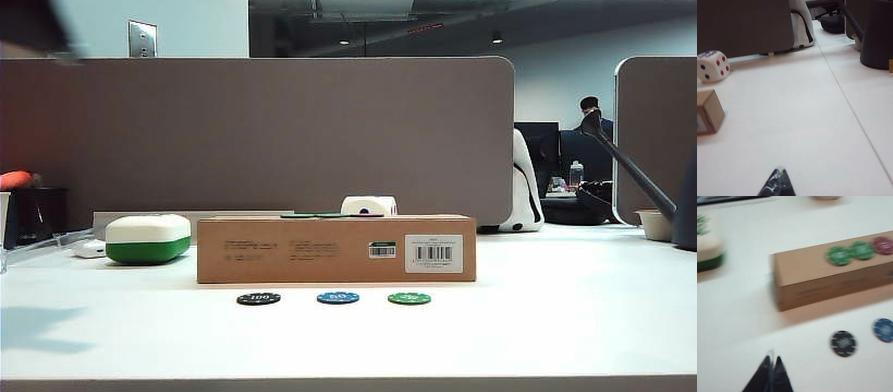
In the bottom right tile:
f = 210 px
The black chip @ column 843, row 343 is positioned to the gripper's right.
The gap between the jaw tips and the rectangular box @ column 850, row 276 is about 254 mm.
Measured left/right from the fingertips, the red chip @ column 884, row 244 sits 153 mm right.
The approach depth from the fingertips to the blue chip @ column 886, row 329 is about 189 mm.
